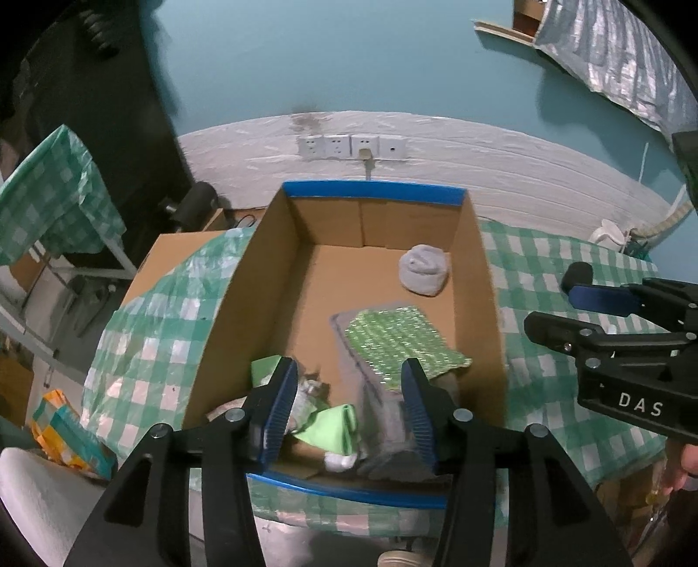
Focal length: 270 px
Input: Who's farther from the camera here, the light green cloth at pixel column 331, row 429 or the rolled grey sock at pixel column 423, row 271?
Output: Farther: the rolled grey sock
Input: How wide does the rolled grey sock at pixel column 423, row 271 measure?
Output: Roughly 62 mm.
Input: Compute the depth of the grey cloth at pixel column 388, row 423 in camera coordinates.
Output: It's 152 mm away.
Input: closer to camera: the sparkly green cloth at pixel column 392, row 344 or the cardboard box at pixel column 261, row 279?
Output: It looks like the sparkly green cloth is nearer.
